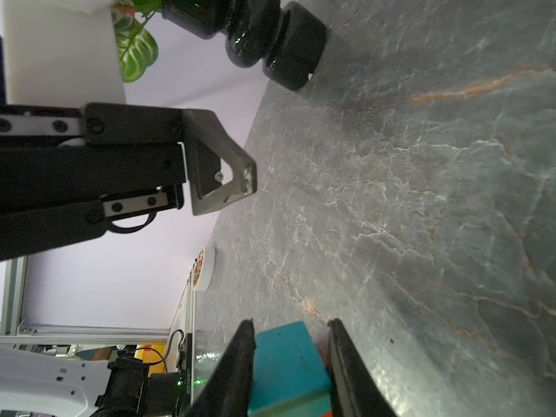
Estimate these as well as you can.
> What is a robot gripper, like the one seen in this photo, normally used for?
A robot gripper is normally used for grasping and moving objects.
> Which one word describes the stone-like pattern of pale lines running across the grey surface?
Veined
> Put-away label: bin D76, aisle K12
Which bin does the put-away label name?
The label names bin D76.
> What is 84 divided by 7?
It is 12
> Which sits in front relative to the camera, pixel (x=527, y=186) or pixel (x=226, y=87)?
It's pixel (x=527, y=186).
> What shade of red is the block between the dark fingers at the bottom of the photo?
The block isn't red; it is teal.
